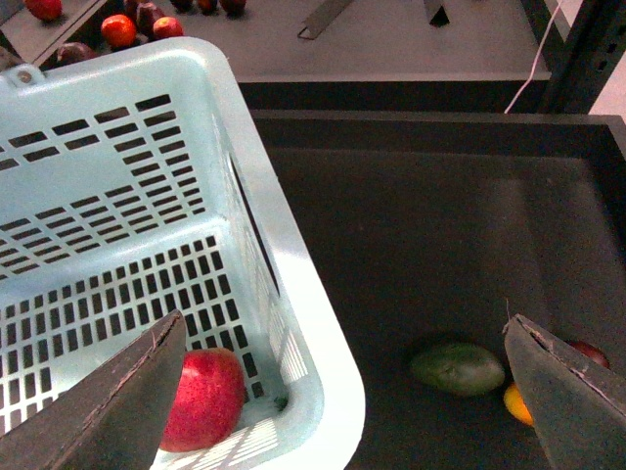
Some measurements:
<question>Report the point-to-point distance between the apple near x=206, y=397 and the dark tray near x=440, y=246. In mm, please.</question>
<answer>roughly 423 mm</answer>
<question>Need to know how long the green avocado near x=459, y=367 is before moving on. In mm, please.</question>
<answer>That's around 99 mm.</answer>
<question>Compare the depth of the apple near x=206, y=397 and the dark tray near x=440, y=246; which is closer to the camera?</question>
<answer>The apple is nearer.</answer>
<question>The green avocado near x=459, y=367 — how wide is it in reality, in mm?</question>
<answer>I'd estimate 58 mm.</answer>
